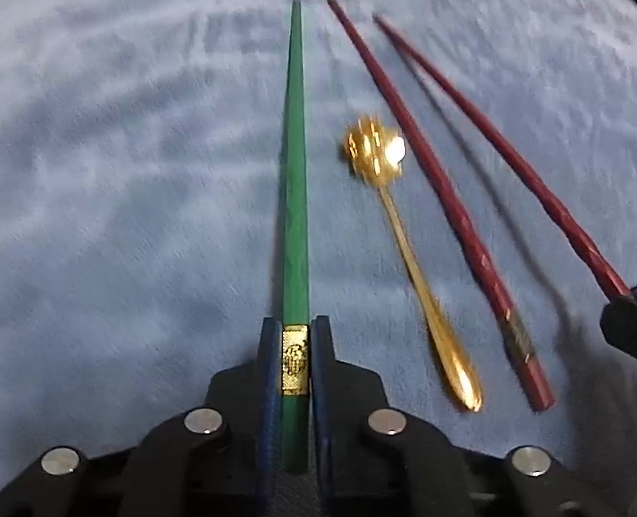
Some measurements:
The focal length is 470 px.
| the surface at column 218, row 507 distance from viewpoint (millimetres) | 67 |
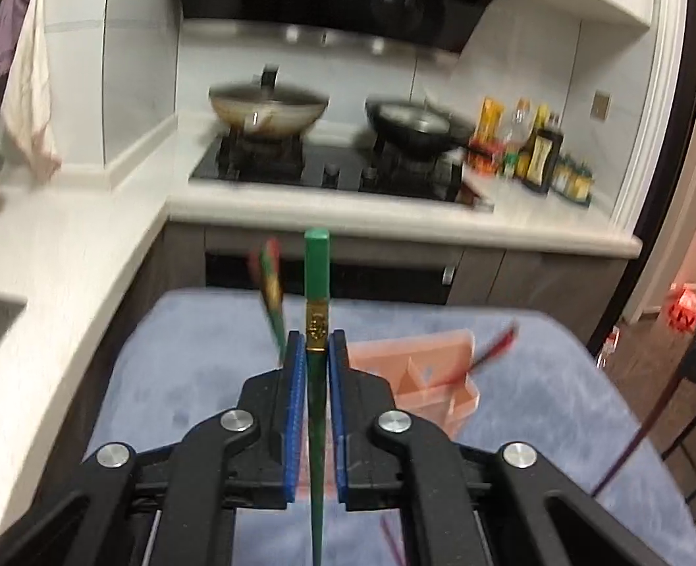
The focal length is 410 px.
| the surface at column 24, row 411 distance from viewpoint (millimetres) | 303 |
